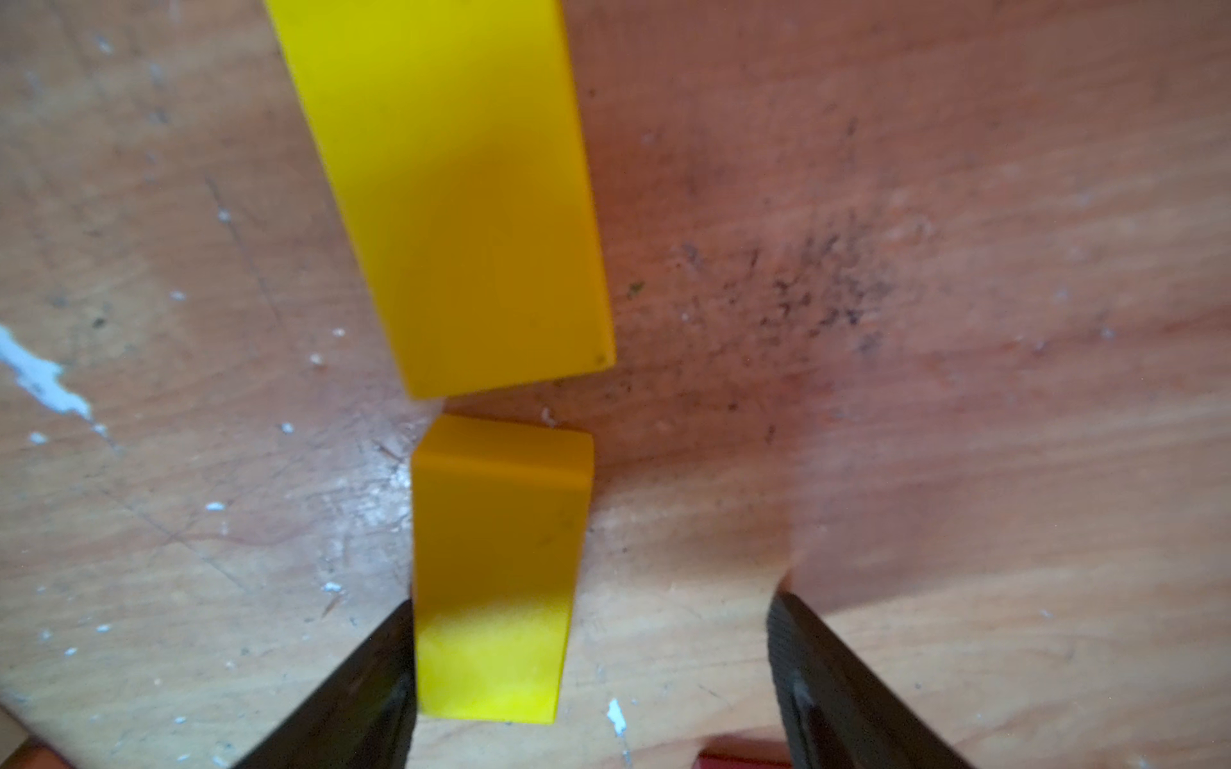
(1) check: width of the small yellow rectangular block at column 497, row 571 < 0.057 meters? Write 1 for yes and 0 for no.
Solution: 1
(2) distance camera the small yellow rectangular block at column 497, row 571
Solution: 7.3 centimeters.
